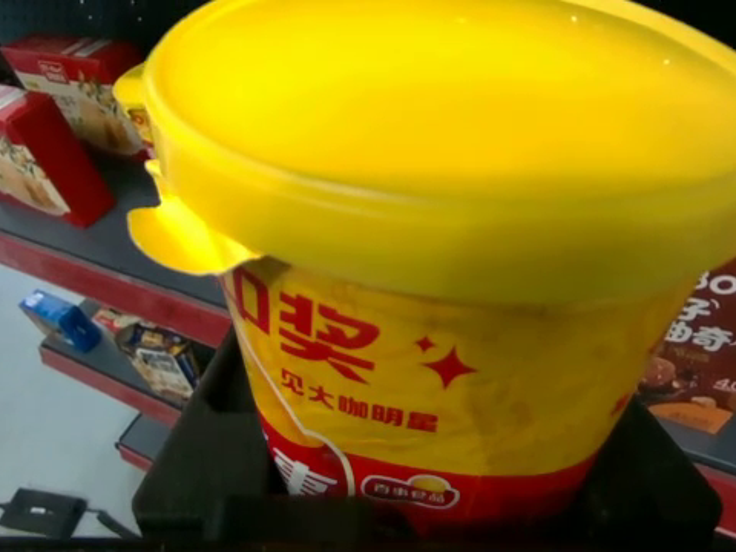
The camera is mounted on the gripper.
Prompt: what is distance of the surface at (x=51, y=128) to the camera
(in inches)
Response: 20.7

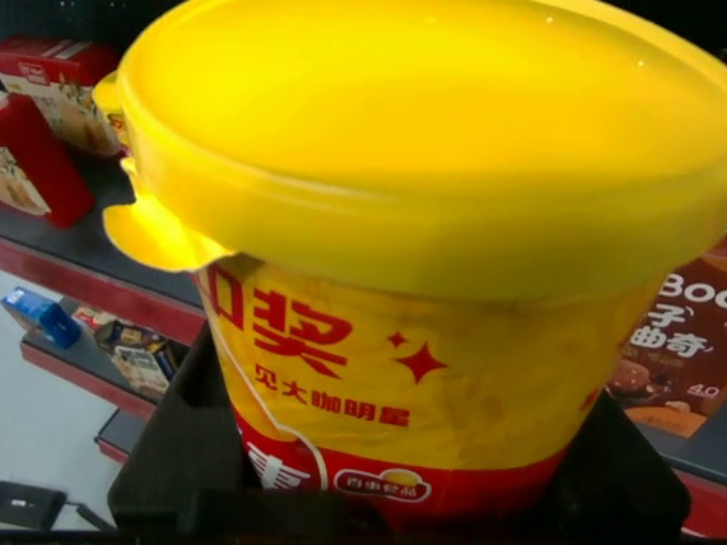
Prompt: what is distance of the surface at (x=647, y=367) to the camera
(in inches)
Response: 11.9

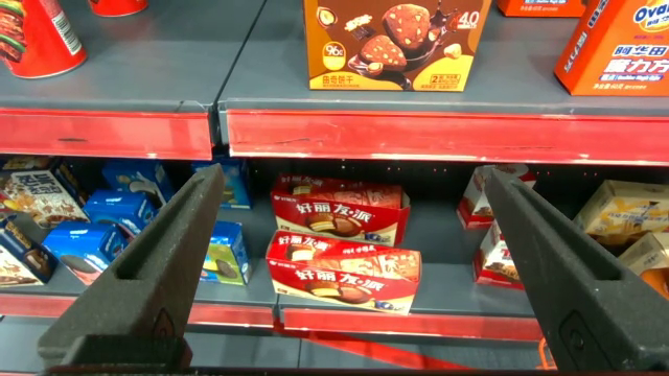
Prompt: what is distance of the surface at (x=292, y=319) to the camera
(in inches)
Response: 22.1

